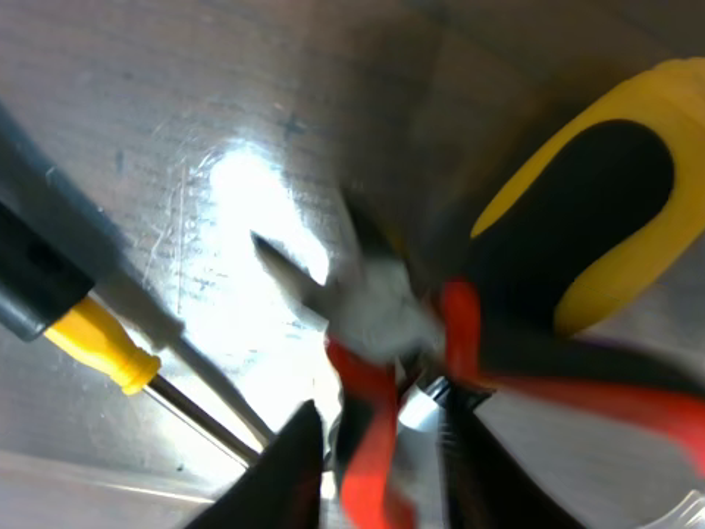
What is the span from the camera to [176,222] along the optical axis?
11.0cm

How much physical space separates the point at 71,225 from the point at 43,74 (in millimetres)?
32

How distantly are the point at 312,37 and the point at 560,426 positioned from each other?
11.6 centimetres

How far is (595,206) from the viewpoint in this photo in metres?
0.083

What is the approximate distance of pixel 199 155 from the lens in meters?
0.104

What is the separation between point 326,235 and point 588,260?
0.181 feet

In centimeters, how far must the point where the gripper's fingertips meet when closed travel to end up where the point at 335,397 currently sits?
3.4

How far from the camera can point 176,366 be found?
0.125 metres

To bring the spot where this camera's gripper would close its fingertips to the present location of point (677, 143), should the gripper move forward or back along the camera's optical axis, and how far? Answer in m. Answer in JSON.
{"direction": "back", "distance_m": 0.018}

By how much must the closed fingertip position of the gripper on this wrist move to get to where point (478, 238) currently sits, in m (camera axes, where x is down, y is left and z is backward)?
(-0.040, -0.021, -0.006)

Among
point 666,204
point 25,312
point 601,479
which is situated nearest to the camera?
point 666,204

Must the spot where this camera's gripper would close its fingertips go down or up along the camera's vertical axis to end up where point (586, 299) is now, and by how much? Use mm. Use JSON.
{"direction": "up", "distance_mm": 28}

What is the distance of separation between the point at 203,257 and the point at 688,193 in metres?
0.100

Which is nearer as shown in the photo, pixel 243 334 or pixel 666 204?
pixel 666 204

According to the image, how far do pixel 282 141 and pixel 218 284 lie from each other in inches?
1.49

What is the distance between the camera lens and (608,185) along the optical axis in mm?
82

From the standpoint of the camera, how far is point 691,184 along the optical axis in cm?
7.8

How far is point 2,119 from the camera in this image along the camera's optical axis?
0.103 meters

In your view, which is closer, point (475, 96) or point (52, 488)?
point (475, 96)

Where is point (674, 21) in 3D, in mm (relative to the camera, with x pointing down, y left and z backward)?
(-48, -63, -89)

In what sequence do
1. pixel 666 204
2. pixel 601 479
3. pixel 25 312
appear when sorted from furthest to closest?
1. pixel 601 479
2. pixel 25 312
3. pixel 666 204

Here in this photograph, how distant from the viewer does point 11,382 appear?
13.0 cm

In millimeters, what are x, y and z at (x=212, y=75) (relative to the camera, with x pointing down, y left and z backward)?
(-38, 28, -97)

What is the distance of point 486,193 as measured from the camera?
4.08 inches

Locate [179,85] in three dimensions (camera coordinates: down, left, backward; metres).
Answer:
(-0.036, 0.035, -0.099)

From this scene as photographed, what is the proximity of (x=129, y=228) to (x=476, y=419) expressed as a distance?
8.6 cm

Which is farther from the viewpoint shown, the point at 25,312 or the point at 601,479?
the point at 601,479
